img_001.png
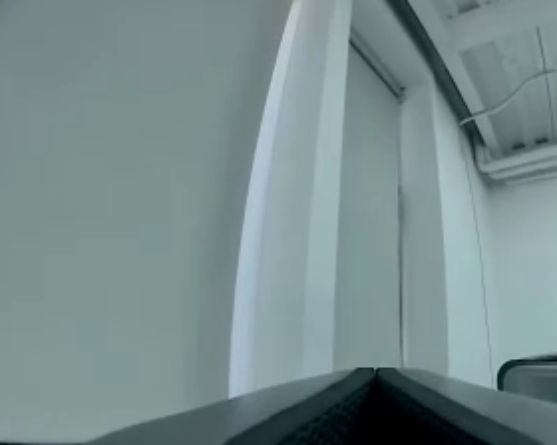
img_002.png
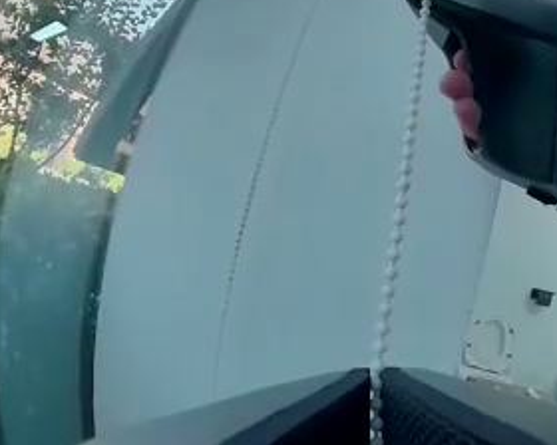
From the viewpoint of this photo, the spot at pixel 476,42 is 11.2 centimetres away.
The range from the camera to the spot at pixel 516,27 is 8.7 centimetres.
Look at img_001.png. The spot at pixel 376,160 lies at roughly 122.5 centimetres from the camera.
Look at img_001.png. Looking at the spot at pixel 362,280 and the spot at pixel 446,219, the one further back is the spot at pixel 446,219.
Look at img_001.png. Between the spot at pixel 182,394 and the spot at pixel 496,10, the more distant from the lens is the spot at pixel 496,10.
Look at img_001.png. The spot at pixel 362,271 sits 103.5 centimetres from the camera.
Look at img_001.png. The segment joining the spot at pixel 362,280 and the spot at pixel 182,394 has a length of 69.4 centimetres.
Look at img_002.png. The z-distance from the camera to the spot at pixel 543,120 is 10.6 centimetres.
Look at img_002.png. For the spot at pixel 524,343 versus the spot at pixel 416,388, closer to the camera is the spot at pixel 416,388.
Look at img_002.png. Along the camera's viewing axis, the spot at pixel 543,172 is 10.9 centimetres out.
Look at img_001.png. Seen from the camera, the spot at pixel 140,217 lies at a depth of 56.7 centimetres.
